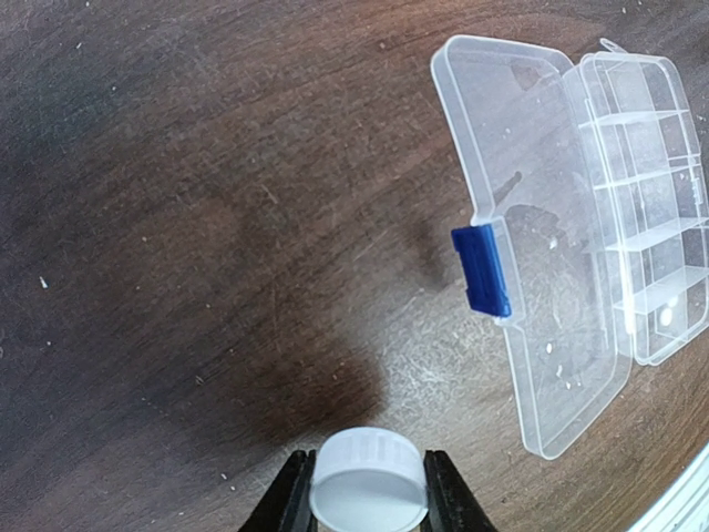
Q: If you stood beside the camera facing the same way as the lens, which side is the lid @ <532, 255> on, left or right?
A: right
Q: If the camera fired its flash, would the white bottle cap @ <368, 482> catch more of that light than the lid @ <532, 255>?
A: yes
Q: To put the lid @ <532, 255> on the opposite side of the white bottle cap @ <368, 482> in the camera's view, should it be moved left or right?
A: left
Q: If the robot must leave behind whichever item appears nearer the bottom of the photo, which of the lid @ <532, 255> or the white bottle cap @ <368, 482> does it take?
A: the lid
